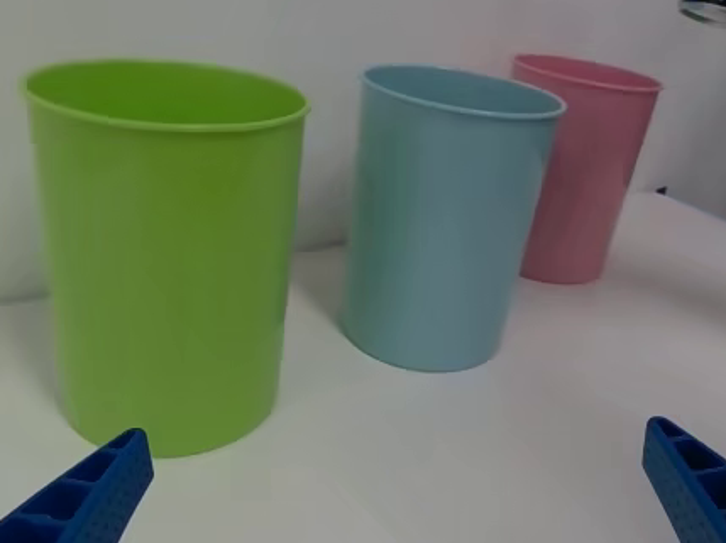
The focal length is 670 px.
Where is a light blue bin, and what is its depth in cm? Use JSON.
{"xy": [444, 202], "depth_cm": 45.6}
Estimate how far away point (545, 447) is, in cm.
46.0
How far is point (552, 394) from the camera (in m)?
0.517
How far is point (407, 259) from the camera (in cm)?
48.8
